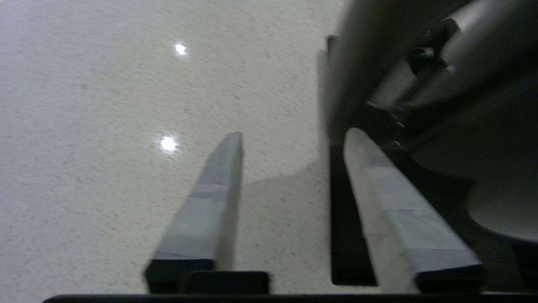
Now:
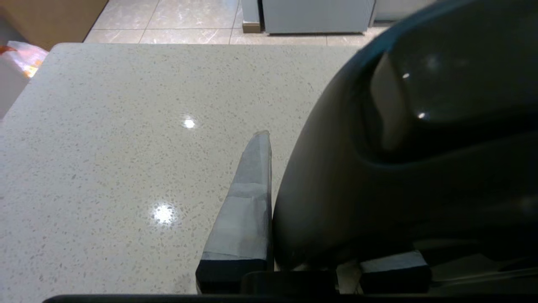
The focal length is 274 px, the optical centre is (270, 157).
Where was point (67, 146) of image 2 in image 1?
[70, 58]
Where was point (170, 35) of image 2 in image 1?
out of view
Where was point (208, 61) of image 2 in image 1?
out of view
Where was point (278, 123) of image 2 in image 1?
[289, 18]
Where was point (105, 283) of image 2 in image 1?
[138, 181]
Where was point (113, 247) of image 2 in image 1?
[139, 151]
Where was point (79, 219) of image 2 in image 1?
[100, 128]
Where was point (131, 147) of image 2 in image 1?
[137, 54]
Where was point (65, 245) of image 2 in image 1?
[93, 152]
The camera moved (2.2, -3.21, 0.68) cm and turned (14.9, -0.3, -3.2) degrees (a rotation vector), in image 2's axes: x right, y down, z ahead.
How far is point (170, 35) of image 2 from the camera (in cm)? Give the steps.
Match in image 1: out of view, so can't triangulate
Estimated depth ≈ 182.4 cm
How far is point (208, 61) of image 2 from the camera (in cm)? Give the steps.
Match in image 1: out of view, so can't triangulate
Estimated depth ≈ 42.3 cm
